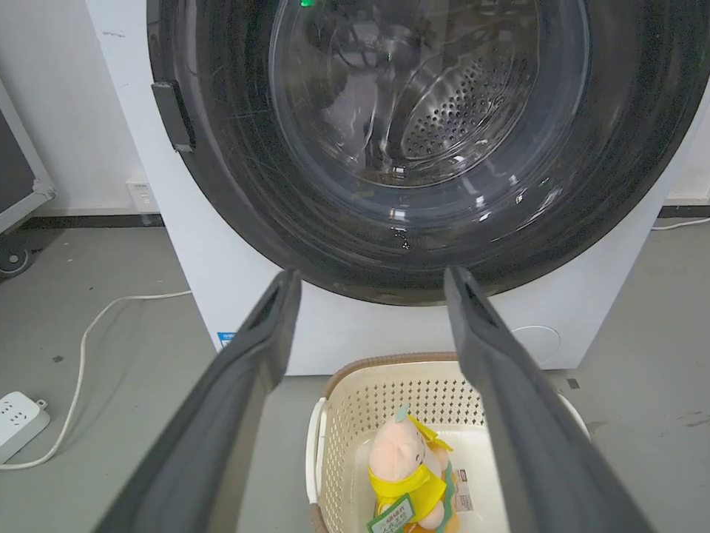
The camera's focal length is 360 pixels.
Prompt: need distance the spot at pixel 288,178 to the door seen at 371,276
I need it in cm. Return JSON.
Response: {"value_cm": 14.6}

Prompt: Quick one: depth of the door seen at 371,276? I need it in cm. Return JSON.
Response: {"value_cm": 43.1}

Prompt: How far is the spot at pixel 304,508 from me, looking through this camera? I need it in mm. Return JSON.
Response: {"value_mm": 495}

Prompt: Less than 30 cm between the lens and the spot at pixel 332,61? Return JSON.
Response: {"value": false}

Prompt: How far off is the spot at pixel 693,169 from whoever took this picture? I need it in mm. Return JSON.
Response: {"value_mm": 903}

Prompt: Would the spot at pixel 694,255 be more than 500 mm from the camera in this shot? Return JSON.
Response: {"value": true}

